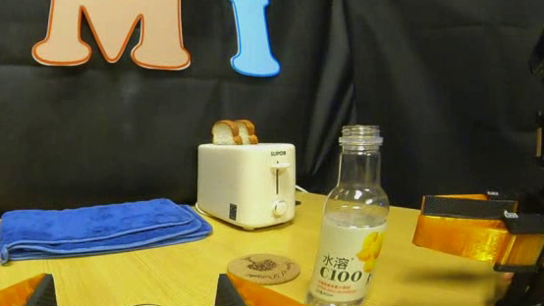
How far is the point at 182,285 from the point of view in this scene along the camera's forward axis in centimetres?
30.7

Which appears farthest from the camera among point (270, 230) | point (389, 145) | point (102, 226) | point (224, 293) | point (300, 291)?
point (389, 145)

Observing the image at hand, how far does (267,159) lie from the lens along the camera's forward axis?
52.8 centimetres

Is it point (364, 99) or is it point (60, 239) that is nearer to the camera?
point (60, 239)

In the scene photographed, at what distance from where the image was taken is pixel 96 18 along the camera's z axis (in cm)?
48.7

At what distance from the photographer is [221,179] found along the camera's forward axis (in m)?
0.582

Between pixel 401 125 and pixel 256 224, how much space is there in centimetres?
63.1

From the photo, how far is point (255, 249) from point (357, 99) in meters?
0.765

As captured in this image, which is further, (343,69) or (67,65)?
(343,69)

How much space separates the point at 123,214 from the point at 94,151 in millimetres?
150

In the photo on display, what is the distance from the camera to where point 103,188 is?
1.755 feet

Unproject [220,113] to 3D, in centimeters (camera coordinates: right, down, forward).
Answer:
(-11.5, -10.2, 70.1)

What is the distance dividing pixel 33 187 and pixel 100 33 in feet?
1.207

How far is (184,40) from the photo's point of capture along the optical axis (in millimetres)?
634

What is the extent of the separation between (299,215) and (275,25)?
55.7cm

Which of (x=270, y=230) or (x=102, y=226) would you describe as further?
(x=270, y=230)

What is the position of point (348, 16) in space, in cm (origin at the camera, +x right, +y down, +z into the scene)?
(32.7, -53.6, 104.2)

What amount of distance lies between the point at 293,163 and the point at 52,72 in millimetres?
477

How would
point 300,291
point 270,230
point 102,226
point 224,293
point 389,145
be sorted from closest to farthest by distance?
point 224,293, point 300,291, point 102,226, point 270,230, point 389,145

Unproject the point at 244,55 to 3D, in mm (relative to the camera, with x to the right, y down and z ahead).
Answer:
(-55, -266, 735)

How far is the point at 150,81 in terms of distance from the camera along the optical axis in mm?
586

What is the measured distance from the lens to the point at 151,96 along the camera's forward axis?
1.935 feet

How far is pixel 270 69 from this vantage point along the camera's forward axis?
78.9 centimetres
